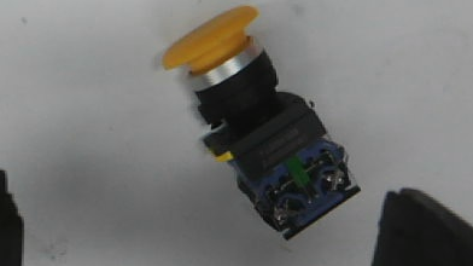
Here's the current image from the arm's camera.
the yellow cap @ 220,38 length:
3.4 centimeters
